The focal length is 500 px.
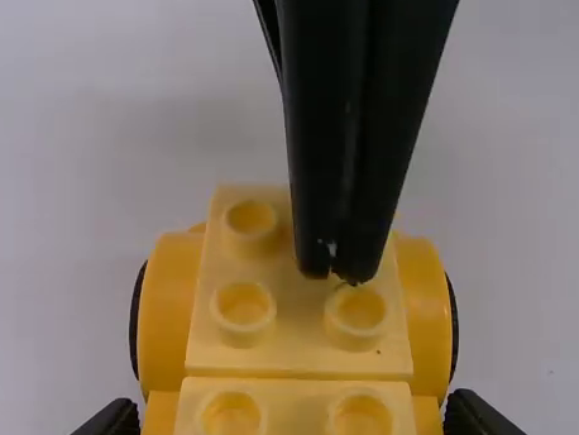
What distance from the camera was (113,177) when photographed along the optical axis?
0.497ft

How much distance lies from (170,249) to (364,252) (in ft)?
0.141

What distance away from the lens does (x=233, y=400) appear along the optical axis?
0.210ft

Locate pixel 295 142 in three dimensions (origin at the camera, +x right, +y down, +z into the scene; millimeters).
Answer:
(1, -8, 56)

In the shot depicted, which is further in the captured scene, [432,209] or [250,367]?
[432,209]

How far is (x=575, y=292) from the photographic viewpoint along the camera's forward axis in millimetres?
129

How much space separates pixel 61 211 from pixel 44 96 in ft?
0.194

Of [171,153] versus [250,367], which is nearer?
[250,367]

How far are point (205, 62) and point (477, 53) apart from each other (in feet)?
0.366

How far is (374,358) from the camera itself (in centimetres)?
6.7

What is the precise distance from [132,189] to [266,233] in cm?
8.5

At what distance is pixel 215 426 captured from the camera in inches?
2.48

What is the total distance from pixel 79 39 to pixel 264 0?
0.487 feet

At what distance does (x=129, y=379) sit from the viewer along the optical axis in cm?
10.8

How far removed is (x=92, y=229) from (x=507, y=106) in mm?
150

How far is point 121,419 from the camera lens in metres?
0.083

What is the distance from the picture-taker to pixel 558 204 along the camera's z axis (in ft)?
0.494

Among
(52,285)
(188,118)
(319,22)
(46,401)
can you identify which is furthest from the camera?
(188,118)

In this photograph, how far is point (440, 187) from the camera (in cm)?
15.4

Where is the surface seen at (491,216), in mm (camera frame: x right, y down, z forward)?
(60, 0, 146)

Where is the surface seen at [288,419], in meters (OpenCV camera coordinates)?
(0.000, 0.026, 0.063)

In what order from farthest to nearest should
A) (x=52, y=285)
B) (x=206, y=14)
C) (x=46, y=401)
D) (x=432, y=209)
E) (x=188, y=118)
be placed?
(x=206, y=14) → (x=188, y=118) → (x=432, y=209) → (x=52, y=285) → (x=46, y=401)

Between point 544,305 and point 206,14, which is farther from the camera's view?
point 206,14
